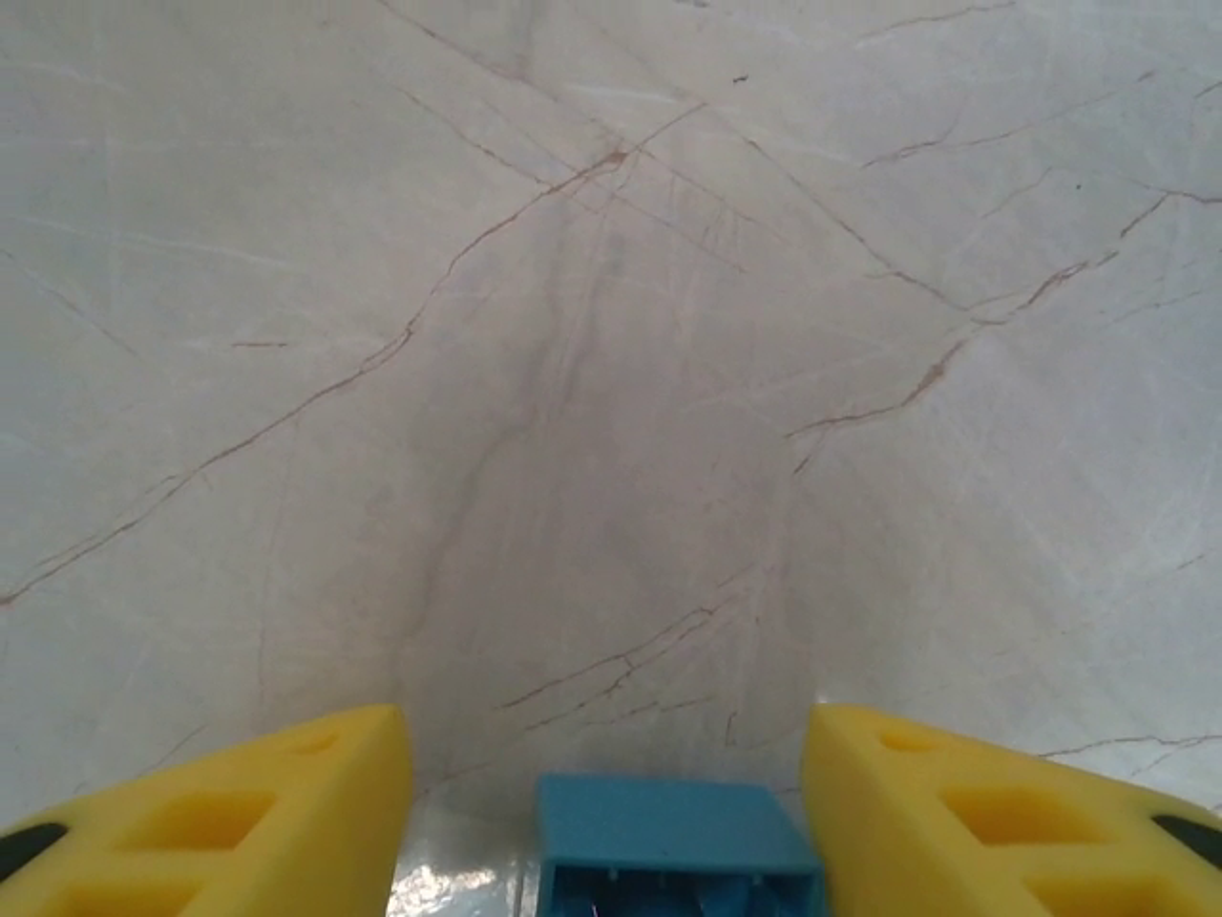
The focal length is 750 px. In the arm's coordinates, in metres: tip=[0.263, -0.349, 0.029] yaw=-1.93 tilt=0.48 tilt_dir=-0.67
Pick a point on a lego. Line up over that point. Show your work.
Lego: pixel (676, 845)
Going straight down, the gripper lands at: (595, 718)
Offset right in the image ≈ 0.006 m
Offset up in the image ≈ -0.008 m
Image right, in the arm's axes = (cos(yaw), sin(yaw)) = (cos(-1.93), sin(-1.93)) = (-0.352, -0.936)
Image up, in the arm's axes = (-sin(yaw), cos(yaw)) = (0.936, -0.352)
Move = offset right × image right + offset up × image up = 0.006 × (-0.352, -0.936) + (-0.008) × (0.936, -0.352) = (-0.010, -0.003) m
Goal = tip + move = (0.263, -0.349) + (-0.010, -0.003) = (0.253, -0.352) m
Length of the move = √((-0.010)² + (-0.003)²) = 0.010 m
Lined up before the move (within 0.02 m)? 0.010 < 0.02, so yes
